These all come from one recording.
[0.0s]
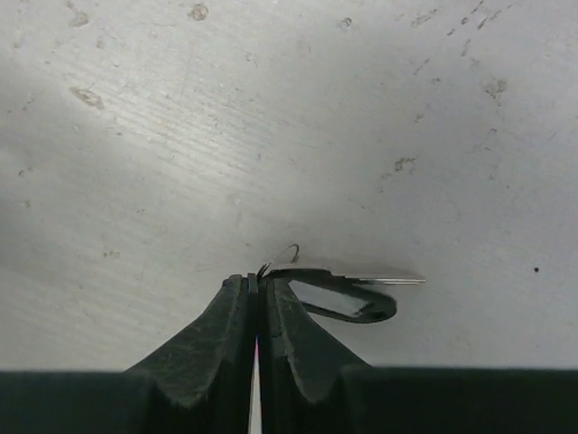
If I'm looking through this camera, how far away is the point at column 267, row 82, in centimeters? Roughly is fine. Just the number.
15
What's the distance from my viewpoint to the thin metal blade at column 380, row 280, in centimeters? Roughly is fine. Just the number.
17
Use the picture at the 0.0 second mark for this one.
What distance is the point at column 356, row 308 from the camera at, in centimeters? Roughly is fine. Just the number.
18
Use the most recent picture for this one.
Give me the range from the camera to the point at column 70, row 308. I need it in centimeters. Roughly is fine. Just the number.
18
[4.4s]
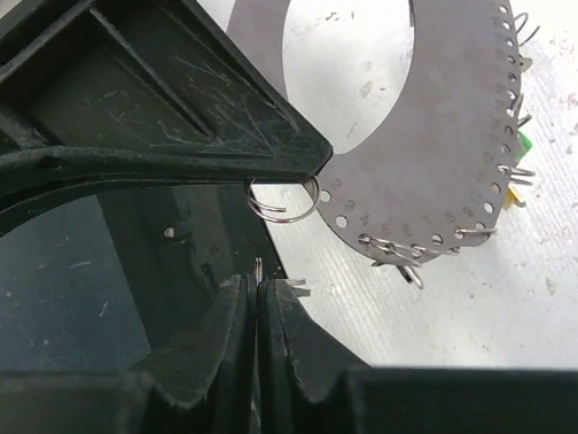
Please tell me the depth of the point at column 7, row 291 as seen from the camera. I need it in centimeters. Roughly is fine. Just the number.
46
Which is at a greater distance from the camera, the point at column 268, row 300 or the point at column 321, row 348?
point at column 268, row 300
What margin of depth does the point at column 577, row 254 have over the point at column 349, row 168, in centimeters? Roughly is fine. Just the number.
14
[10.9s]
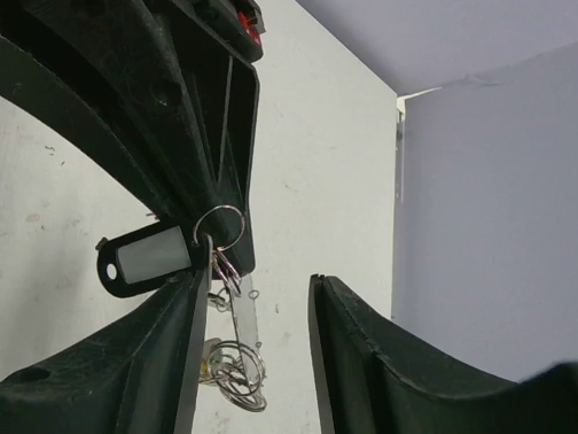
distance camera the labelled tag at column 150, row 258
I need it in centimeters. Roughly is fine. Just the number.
17
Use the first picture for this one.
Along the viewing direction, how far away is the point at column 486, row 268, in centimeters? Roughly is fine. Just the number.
17
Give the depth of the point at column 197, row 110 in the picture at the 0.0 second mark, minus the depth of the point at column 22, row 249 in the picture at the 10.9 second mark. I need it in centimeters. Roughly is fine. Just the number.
-23
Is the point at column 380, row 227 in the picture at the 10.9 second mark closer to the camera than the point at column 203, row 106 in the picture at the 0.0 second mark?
Nope.
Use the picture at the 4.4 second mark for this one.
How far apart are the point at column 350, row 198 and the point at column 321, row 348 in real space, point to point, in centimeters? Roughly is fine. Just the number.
8
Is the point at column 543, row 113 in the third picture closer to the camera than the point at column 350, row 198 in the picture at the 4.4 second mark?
Nope.
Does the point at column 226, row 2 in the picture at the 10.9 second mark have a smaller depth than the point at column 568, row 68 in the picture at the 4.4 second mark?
Yep.
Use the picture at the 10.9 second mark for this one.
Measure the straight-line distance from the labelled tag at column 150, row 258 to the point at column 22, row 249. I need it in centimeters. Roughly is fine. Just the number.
27
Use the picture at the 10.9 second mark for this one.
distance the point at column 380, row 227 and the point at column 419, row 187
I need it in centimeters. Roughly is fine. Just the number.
13
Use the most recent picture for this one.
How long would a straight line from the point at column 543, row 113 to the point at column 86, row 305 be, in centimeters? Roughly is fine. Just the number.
73
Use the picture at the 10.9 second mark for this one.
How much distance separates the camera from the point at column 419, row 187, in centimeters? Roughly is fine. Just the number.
91
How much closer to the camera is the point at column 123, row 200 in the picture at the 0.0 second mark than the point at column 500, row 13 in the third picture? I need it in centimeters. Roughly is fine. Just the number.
59
